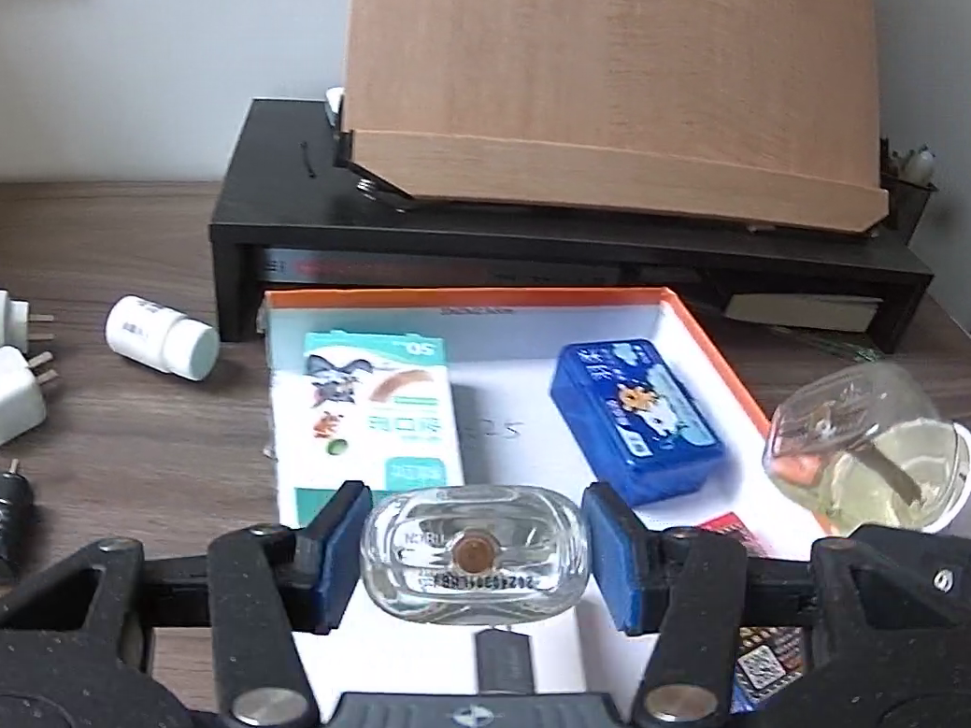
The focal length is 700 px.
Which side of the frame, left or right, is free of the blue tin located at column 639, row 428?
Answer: Left.
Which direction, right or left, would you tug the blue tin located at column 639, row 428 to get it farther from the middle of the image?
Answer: Right.
